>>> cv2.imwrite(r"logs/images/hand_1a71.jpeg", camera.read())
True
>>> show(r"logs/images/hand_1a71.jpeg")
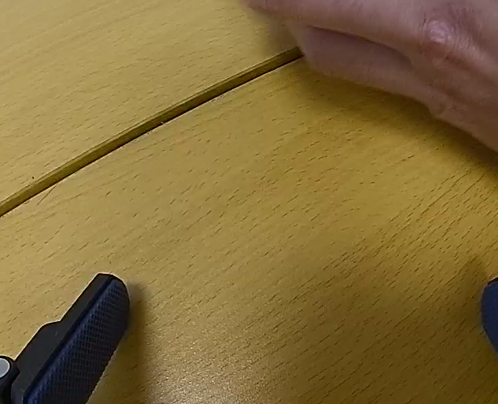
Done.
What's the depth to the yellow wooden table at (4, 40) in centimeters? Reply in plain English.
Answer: The scene depth at the yellow wooden table at (4, 40) is 20.3 centimetres.
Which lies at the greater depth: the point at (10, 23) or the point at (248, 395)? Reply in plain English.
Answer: Of the point at (10, 23) and the point at (248, 395), the one sitting further away is the point at (10, 23).
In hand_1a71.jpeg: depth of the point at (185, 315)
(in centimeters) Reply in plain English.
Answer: Along the camera's viewing axis, the point at (185, 315) is 11.7 centimetres out.
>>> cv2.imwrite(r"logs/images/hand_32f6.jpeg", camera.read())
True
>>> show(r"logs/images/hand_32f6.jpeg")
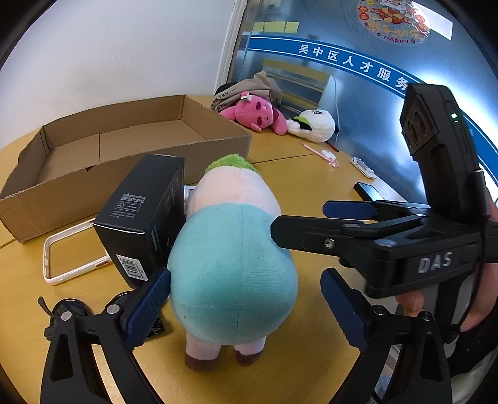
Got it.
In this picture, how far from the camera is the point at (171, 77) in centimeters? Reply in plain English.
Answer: The estimated depth of the point at (171, 77) from the camera is 77.0 centimetres.
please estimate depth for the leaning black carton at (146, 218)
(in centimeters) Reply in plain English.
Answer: Judging by eye, the leaning black carton at (146, 218) is 11.2 centimetres from the camera.
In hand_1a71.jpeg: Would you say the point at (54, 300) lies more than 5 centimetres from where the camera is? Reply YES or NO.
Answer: YES
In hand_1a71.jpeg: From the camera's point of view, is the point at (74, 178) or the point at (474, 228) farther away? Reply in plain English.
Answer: Between the point at (474, 228) and the point at (74, 178), the object deeper in the scene is the point at (74, 178).
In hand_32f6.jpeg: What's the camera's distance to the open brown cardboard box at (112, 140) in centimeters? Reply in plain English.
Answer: The range from the camera to the open brown cardboard box at (112, 140) is 36.5 centimetres.
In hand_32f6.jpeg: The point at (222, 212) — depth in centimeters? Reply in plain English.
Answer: The z-distance from the camera to the point at (222, 212) is 12.3 centimetres.
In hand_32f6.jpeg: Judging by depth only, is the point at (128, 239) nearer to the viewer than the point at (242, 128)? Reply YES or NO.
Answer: YES
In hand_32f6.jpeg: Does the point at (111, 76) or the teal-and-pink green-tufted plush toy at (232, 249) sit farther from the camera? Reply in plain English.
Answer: Depth comparison of the point at (111, 76) and the teal-and-pink green-tufted plush toy at (232, 249): the farther is the point at (111, 76).
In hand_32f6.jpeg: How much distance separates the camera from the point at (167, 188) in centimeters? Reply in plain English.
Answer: The depth of the point at (167, 188) is 13.9 centimetres.
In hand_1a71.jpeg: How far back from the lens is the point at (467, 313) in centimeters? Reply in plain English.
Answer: The distance from the camera to the point at (467, 313) comes out to 10.6 centimetres.
